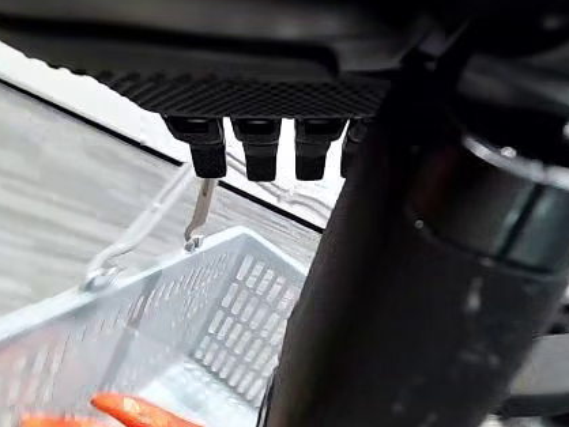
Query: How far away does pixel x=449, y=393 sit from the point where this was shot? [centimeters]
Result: That's 6.5 cm.
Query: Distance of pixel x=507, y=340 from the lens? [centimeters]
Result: It's about 6.0 cm away.
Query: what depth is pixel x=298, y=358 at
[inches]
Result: 3.2 in from the camera.
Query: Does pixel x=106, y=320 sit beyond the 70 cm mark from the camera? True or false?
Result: False.
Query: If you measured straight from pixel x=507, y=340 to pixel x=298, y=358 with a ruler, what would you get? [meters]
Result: Approximately 0.038 m.
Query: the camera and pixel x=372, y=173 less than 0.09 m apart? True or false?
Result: True.
